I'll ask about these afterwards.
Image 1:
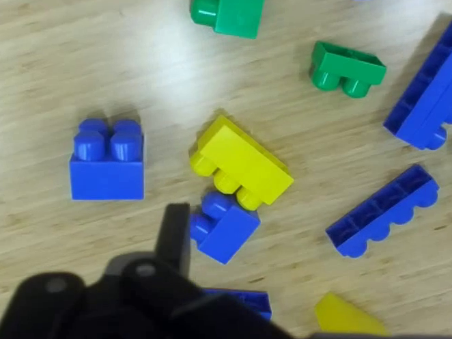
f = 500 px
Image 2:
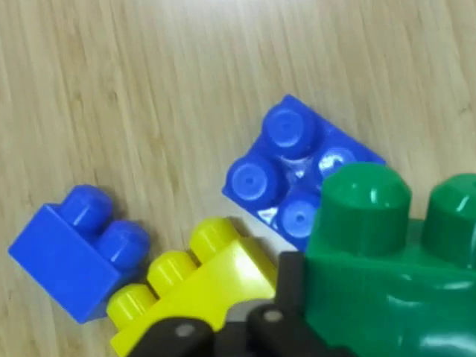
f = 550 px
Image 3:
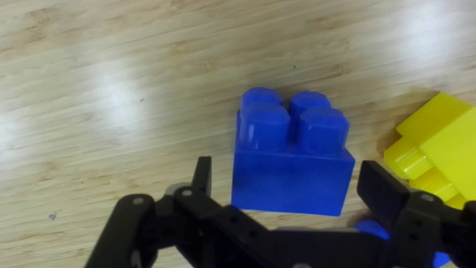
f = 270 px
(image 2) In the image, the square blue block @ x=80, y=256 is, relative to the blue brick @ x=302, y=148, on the left.
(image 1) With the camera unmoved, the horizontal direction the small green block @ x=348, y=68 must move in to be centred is left.
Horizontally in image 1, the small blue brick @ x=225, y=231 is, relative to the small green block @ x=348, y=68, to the left.
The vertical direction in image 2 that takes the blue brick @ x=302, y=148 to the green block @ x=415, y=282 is down.
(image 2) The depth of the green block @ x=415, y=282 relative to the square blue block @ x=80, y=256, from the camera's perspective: closer.
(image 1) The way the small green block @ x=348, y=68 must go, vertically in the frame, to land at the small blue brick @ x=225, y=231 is down.
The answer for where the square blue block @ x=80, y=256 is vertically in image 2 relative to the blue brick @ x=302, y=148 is down.
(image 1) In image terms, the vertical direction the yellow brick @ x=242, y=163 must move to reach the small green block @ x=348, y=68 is up.
